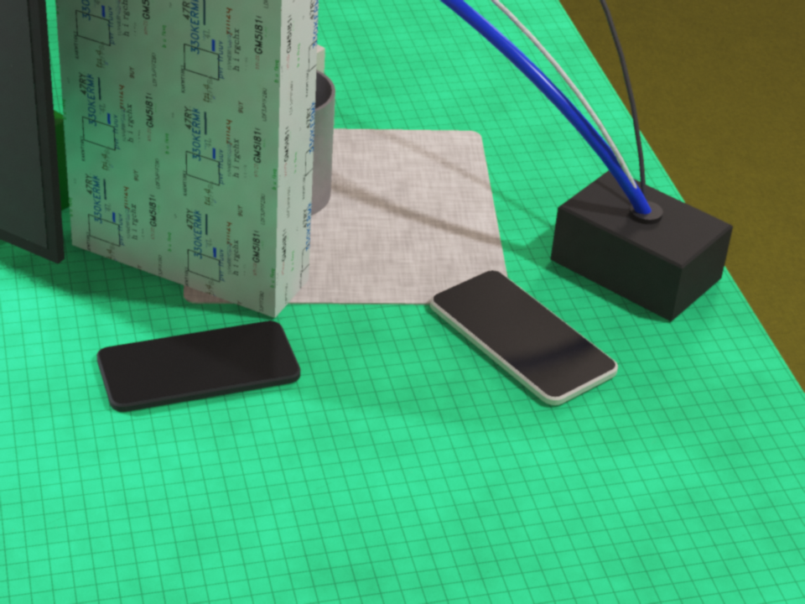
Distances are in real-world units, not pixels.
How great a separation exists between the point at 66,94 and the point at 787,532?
2.120 ft

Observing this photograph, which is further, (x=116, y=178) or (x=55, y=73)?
(x=55, y=73)

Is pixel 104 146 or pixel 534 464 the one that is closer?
pixel 534 464

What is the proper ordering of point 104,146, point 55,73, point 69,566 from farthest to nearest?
point 55,73 > point 104,146 > point 69,566

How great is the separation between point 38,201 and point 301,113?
209 mm

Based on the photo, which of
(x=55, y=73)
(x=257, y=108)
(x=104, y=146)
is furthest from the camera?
(x=55, y=73)

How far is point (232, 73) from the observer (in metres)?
1.291

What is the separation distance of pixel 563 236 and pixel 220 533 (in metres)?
0.424

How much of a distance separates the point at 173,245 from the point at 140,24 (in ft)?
0.649

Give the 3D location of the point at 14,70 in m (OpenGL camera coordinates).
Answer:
(-0.269, 0.161, -1.212)

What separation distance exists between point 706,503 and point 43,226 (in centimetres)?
52.8

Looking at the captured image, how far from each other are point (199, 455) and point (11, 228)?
0.727 ft

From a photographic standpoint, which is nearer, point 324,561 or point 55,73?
point 324,561

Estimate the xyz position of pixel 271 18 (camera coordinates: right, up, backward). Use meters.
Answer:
(-0.094, 0.203, -1.246)

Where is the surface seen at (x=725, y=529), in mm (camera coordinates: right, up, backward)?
(233, -164, -1261)

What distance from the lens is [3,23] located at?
1193 millimetres

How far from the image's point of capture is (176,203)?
139.1cm

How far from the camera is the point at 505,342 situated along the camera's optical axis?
4.577 feet

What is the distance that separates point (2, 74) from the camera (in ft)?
4.006

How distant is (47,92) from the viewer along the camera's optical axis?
1.212 meters

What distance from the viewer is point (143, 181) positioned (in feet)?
4.573

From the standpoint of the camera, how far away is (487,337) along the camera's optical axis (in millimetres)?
1399

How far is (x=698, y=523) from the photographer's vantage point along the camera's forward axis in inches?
49.78
